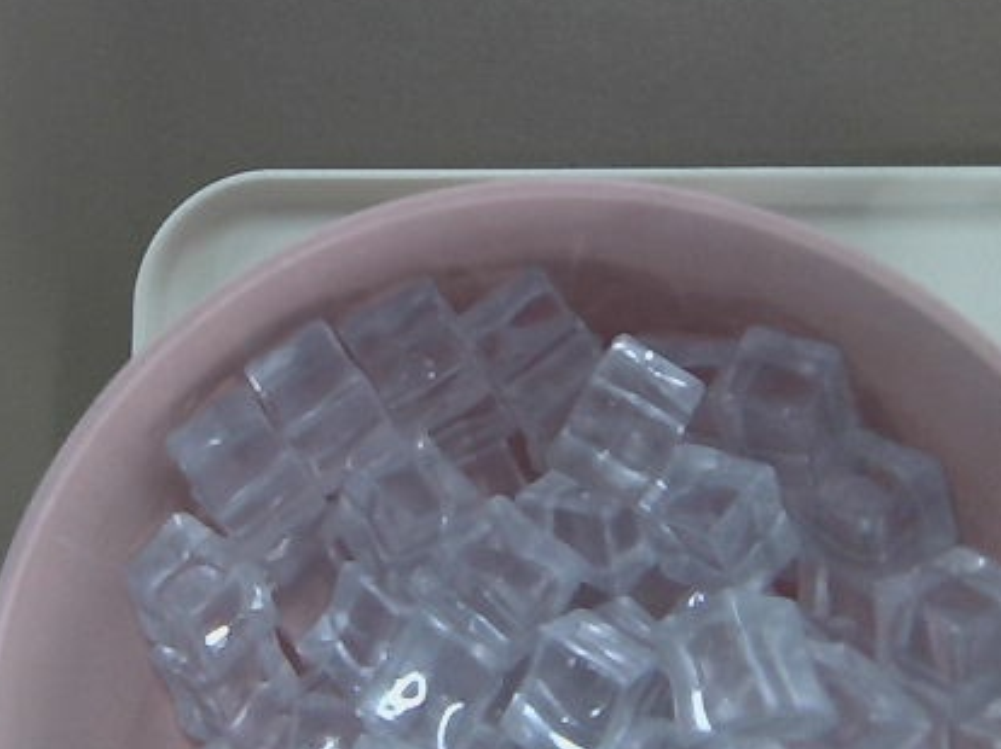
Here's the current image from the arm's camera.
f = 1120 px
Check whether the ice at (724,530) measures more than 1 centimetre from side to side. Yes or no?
yes
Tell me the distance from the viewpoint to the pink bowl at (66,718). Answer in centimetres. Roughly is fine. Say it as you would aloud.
twenty-one centimetres
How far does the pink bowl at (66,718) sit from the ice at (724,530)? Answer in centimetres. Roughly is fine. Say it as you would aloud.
thirteen centimetres
